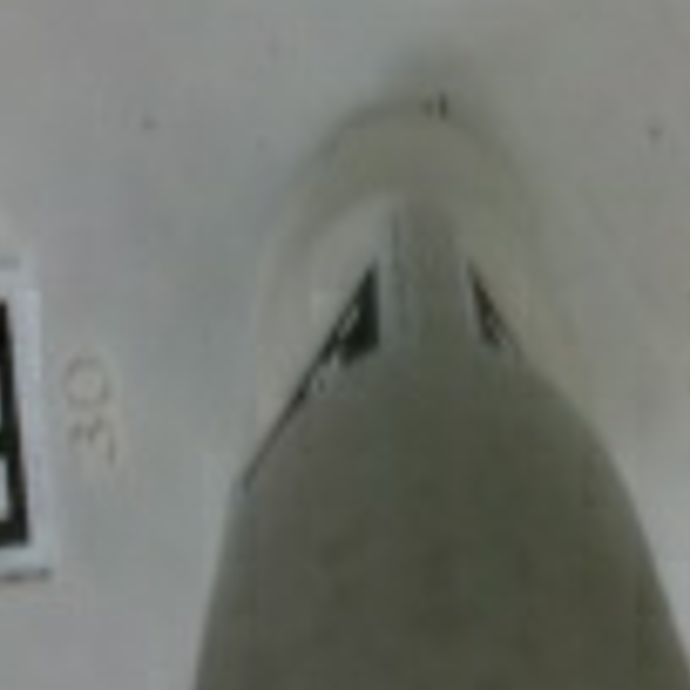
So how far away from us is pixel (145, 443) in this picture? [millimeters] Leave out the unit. 144
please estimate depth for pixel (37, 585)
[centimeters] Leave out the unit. 14.8
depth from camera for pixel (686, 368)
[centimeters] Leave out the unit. 14.3
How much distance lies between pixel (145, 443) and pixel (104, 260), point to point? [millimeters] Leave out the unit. 15
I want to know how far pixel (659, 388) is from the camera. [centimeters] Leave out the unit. 14.3
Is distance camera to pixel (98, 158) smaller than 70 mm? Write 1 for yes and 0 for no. 0
